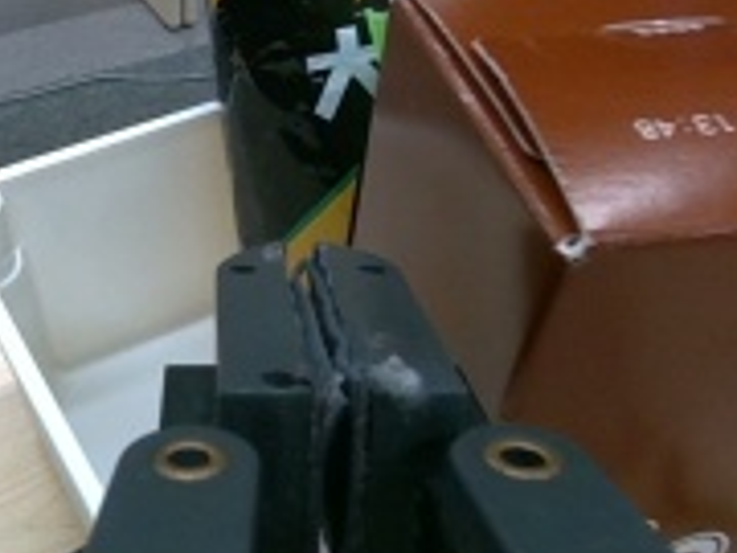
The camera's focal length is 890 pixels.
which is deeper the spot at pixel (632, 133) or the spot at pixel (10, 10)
the spot at pixel (10, 10)
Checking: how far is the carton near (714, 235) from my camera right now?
3 inches
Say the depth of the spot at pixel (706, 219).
3 inches
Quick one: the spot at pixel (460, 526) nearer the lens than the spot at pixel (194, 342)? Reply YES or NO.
YES
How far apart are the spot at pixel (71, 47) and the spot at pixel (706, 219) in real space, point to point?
66 inches
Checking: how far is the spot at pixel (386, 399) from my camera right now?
3 inches
